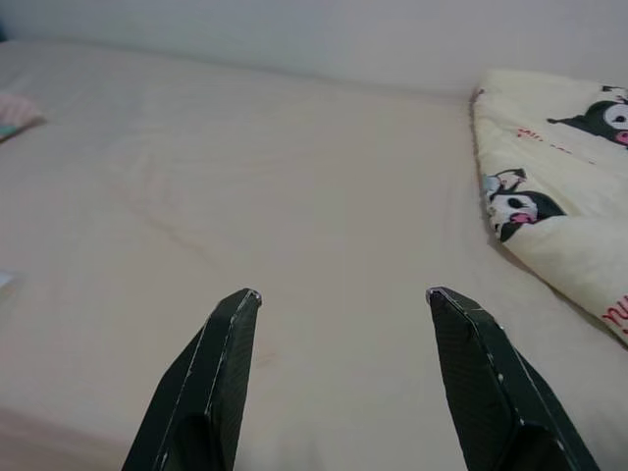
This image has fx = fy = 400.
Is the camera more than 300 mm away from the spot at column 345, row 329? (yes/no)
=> yes
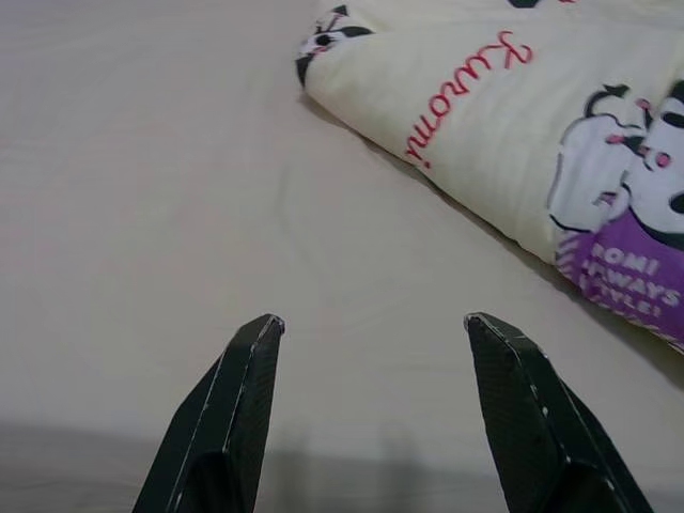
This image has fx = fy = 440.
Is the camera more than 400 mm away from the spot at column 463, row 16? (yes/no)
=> yes
